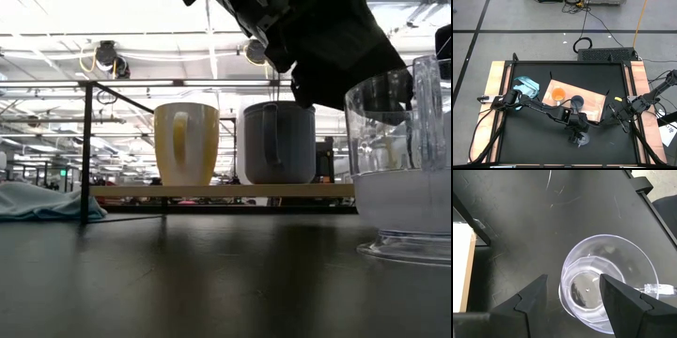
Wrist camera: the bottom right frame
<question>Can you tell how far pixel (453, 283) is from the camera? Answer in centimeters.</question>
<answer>It's 13.2 centimetres away.</answer>
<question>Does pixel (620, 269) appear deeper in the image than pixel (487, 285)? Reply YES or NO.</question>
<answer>NO.</answer>
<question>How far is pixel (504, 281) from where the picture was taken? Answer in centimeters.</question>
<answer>It's 18.0 centimetres away.</answer>
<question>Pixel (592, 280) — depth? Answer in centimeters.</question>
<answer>I'd estimate 18.4 centimetres.</answer>
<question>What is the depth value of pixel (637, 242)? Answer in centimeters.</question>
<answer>Roughly 21.8 centimetres from the viewpoint.</answer>
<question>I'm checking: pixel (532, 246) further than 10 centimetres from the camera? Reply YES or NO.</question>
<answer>YES.</answer>
